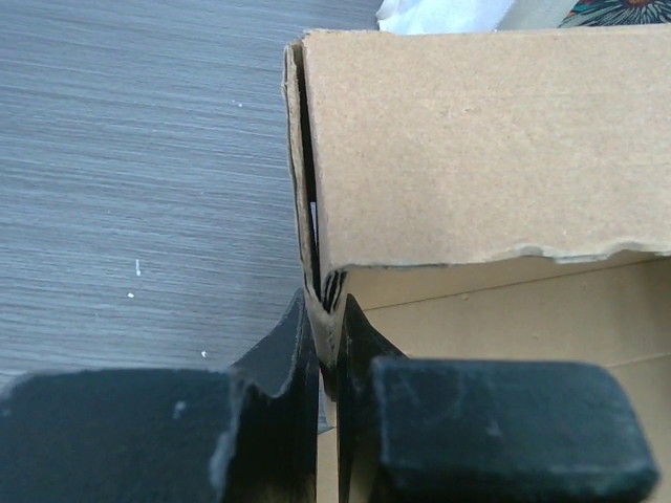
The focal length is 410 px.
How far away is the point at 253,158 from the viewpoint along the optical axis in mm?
289

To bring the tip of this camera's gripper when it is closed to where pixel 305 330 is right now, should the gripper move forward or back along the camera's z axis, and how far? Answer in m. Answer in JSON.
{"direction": "back", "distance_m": 0.045}

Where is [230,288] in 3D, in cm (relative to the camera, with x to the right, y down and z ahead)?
(-6.3, 2.1, 24.6)

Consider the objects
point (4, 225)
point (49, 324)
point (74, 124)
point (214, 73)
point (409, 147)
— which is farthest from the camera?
point (214, 73)

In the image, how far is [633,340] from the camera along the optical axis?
0.254 meters

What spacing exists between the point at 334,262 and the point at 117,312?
198 mm

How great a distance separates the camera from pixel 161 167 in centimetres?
27.6

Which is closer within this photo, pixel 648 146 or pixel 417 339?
pixel 648 146

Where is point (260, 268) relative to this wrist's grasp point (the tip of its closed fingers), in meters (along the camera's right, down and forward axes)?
(-0.043, -0.009, 0.105)

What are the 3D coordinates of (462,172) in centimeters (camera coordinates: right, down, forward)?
(2.6, -1.7, 8.5)

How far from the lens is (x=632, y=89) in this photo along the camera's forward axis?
0.312 feet

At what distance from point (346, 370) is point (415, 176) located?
0.137 ft

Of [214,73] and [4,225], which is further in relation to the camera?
[214,73]

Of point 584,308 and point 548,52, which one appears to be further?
point 584,308

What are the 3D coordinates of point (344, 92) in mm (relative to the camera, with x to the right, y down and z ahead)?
(2, -36, 92)

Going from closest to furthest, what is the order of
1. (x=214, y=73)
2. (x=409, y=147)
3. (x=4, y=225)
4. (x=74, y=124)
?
(x=409, y=147) → (x=4, y=225) → (x=74, y=124) → (x=214, y=73)

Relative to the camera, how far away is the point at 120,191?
26.4 cm

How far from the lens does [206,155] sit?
285mm

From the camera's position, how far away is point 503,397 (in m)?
0.033

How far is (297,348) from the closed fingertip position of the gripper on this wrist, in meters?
0.057

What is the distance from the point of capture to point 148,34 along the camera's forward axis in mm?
328

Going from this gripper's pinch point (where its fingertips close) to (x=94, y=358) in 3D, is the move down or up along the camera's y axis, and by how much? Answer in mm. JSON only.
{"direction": "down", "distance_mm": 38}

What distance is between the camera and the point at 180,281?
244 mm

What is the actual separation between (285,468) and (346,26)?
385mm

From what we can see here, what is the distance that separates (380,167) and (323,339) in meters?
0.043

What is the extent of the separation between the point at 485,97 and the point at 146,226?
0.224 meters

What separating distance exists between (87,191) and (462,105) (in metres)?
0.252
